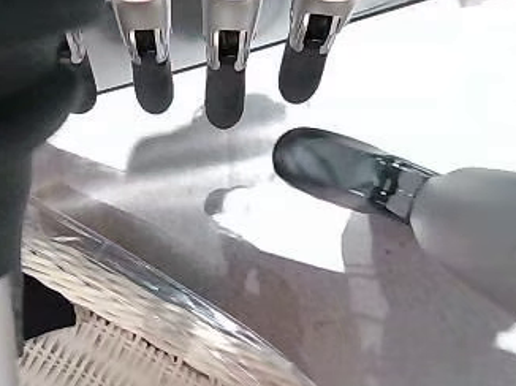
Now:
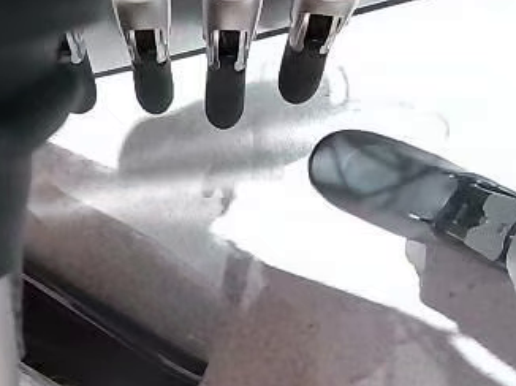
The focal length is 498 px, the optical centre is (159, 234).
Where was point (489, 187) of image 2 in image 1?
[406, 165]
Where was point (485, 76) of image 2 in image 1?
[402, 81]
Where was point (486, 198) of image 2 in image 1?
[399, 173]
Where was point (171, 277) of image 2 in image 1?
[167, 254]
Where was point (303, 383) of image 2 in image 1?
[277, 332]
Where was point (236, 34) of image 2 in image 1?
on the gripper
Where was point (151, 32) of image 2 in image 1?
on the gripper
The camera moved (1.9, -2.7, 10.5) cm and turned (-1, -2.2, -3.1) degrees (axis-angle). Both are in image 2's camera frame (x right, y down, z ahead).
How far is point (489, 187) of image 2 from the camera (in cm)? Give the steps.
Match in image 1: (406, 165)
Lens distortion: small
Corrected for the turn = (406, 165) rotated by (1, 2.2, 3.1) degrees = (435, 169)
Parallax in x = 435 - 489 = -54 px
Pixels from centre = 435 - 159 = 276 px
Depth = (focal length × move right - pixels from centre × move ahead) / parallax = (498 × 1.9 - 276 × 10.5) / (-54) = (946.2 - 2898) / (-54) = -1951.8 / (-54) = 36.1 cm
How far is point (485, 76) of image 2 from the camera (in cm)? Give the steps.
Match in image 1: (402, 81)
Lens distortion: small
Corrected for the turn = (402, 81) rotated by (1, 2.2, 3.1) degrees = (436, 83)
Parallax in x = 436 - 485 = -49 px
Pixels from centre = 436 - 159 = 277 px
Depth = (focal length × move right - pixels from centre × move ahead) / parallax = (498 × 1.9 - 277 × 10.5) / (-49) = (946.2 - 2908.5) / (-49) = -1962.3 / (-49) = 40.0 cm
